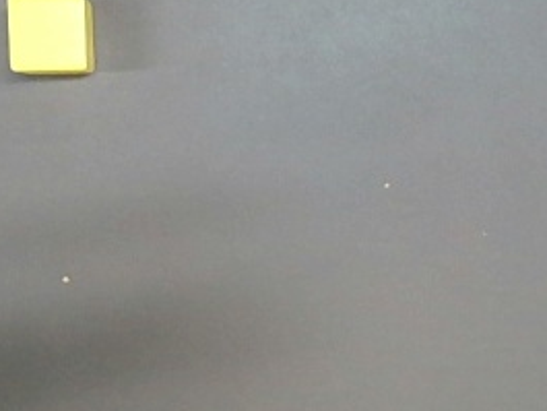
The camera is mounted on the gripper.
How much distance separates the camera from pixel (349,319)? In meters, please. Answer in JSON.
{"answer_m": 0.602}
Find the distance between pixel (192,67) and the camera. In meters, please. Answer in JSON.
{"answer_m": 0.572}
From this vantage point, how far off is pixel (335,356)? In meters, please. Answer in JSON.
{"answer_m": 0.605}
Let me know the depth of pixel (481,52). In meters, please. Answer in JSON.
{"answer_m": 0.577}
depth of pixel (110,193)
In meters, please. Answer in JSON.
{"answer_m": 0.582}
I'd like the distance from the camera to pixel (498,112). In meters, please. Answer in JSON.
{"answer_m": 0.584}
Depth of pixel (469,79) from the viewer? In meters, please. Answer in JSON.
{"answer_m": 0.580}
